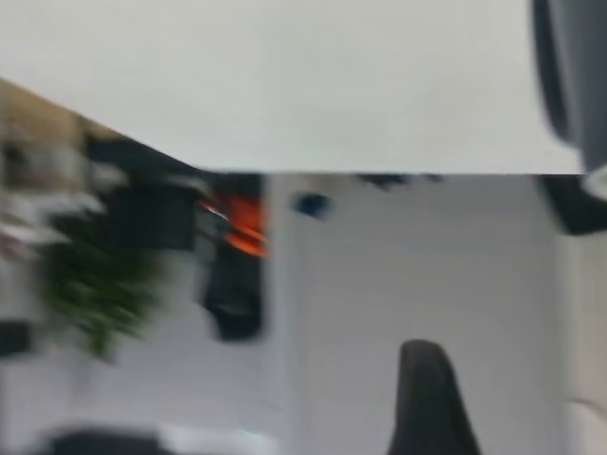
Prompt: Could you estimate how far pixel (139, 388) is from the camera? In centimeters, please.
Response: 393.4 cm

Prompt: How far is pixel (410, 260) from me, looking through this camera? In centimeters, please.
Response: 139.1 cm

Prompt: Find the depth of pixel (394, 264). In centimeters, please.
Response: 139.7 cm

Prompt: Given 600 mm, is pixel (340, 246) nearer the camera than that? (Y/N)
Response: N

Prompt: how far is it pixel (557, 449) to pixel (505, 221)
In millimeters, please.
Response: 455 mm

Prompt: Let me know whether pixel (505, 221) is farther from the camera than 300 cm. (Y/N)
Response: N

